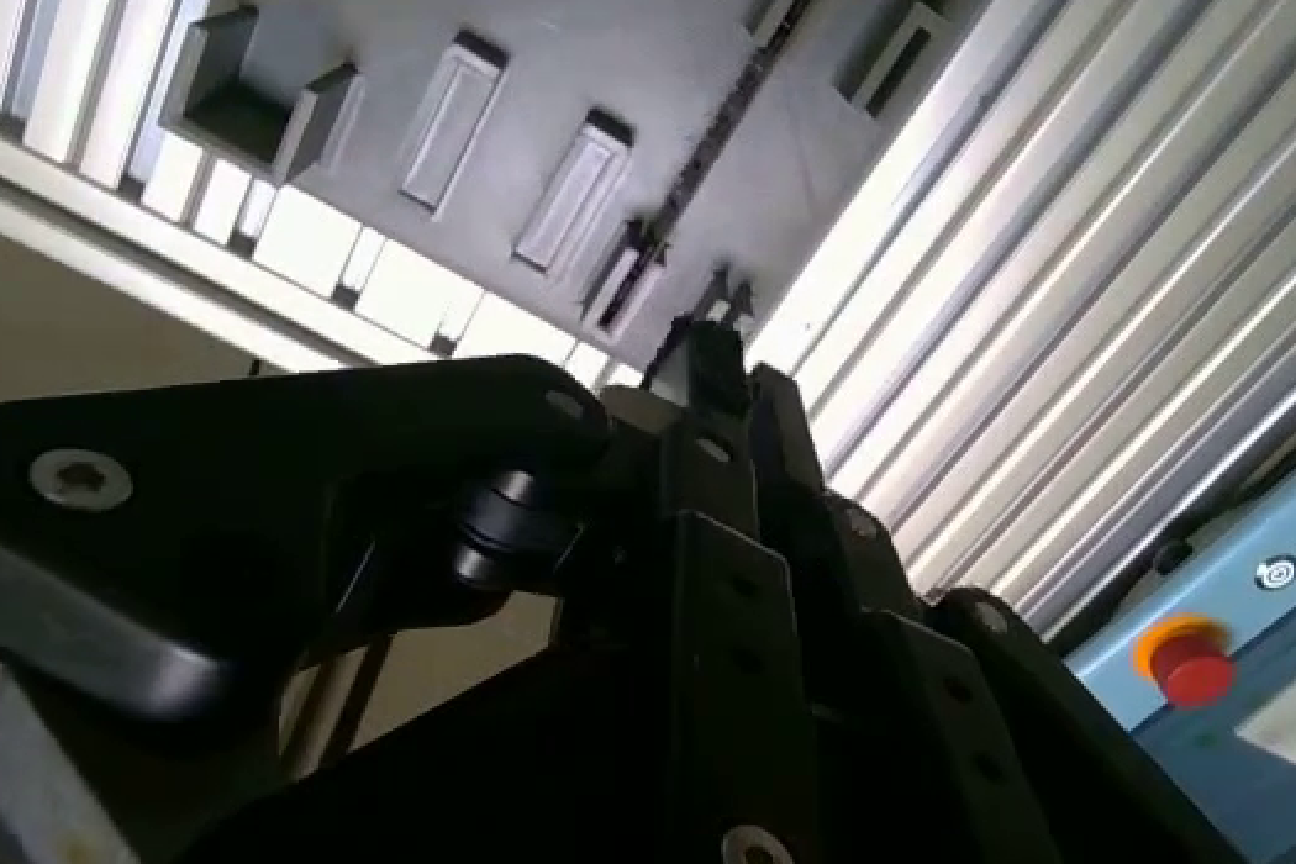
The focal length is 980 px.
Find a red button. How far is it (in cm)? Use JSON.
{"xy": [1196, 672], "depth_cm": 38.2}
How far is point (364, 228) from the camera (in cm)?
34.7
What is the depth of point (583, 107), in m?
0.320
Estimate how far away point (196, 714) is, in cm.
6.8
